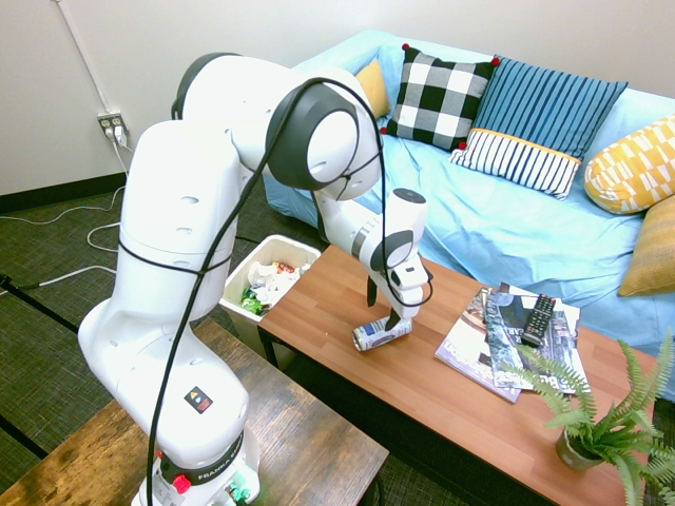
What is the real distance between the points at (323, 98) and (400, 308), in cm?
58.4
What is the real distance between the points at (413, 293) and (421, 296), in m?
0.021
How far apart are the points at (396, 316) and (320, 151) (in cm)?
61.8
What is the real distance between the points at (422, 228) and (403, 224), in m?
0.066
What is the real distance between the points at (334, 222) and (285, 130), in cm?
42.1
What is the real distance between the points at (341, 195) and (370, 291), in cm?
46.4
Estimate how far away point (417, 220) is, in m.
0.808
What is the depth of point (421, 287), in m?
0.875
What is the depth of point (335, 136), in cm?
39.8
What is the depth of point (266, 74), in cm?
42.5
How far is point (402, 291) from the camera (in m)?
0.861
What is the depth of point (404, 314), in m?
0.883
